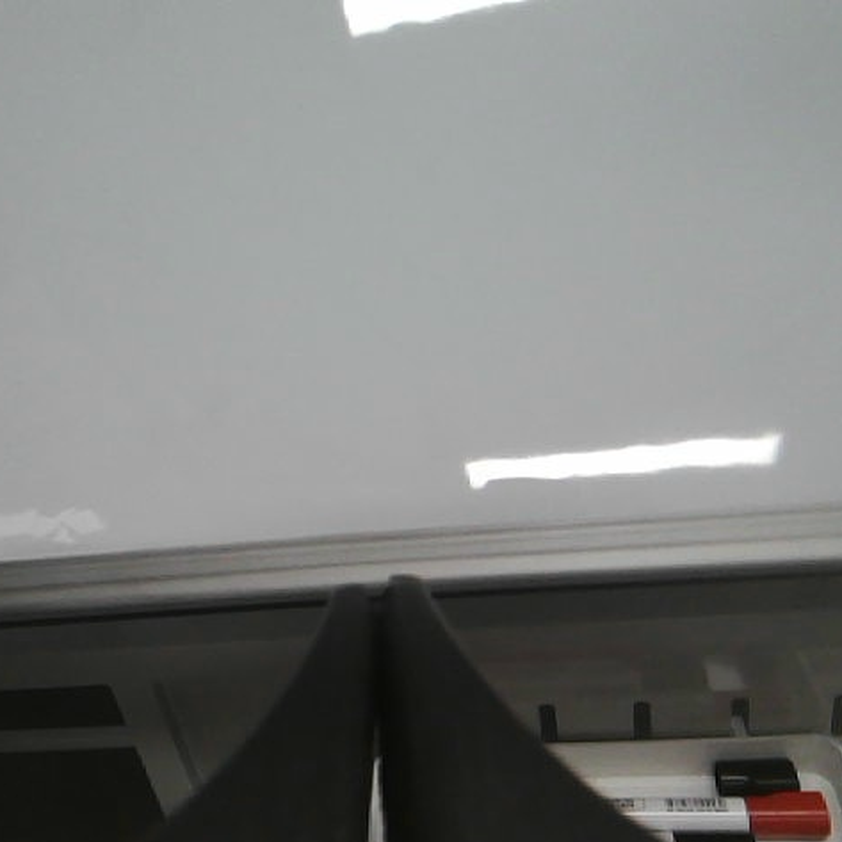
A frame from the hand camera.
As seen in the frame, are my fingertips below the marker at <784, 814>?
No.
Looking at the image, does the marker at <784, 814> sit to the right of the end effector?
Yes
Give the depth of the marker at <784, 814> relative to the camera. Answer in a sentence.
The depth at the marker at <784, 814> is 0.351 m.
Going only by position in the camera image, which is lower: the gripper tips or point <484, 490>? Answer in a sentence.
The gripper tips are lower in the camera image.
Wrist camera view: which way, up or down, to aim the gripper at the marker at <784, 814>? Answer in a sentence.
Per the wrist feed, pointing the jaws at the marker at <784, 814> needs a move down.
